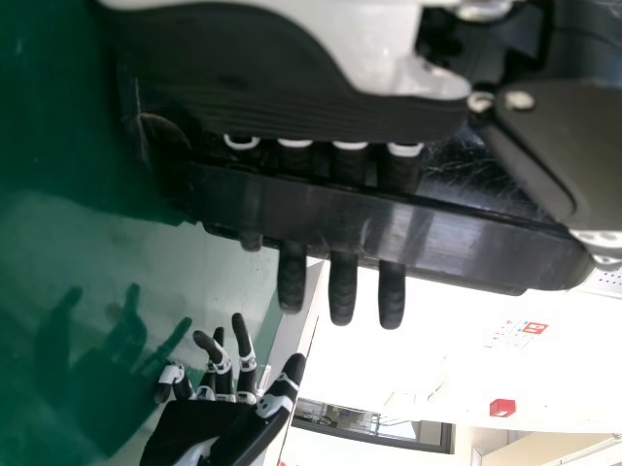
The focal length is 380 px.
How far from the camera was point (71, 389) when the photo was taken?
0.545 feet

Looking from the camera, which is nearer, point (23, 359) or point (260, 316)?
point (23, 359)

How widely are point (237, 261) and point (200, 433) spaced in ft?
0.651

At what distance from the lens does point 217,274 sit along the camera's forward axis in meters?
0.351

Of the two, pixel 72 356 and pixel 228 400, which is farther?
pixel 228 400

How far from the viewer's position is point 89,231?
0.167m

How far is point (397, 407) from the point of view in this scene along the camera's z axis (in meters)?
1.052

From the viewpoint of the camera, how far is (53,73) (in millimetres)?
122

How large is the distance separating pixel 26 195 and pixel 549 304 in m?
0.894

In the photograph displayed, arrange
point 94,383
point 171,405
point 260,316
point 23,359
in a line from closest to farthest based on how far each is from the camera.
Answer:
point 23,359 < point 94,383 < point 171,405 < point 260,316

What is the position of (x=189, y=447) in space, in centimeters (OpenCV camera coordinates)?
(-8.8, 15.2, 22.3)

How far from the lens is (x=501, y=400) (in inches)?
38.50

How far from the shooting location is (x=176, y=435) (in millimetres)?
233

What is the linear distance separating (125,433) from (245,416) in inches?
3.82

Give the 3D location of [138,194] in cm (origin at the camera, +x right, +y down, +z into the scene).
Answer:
(-10.2, -1.7, 20.2)

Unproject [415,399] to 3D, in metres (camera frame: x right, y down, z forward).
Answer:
(0.283, 0.519, 1.034)

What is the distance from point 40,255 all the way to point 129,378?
12.7 centimetres

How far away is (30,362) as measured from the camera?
13.5cm

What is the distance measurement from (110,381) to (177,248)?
10.3 cm

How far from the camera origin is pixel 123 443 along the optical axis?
0.745ft

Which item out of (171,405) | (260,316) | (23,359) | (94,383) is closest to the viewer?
(23,359)

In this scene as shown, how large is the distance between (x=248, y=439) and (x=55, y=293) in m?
0.141
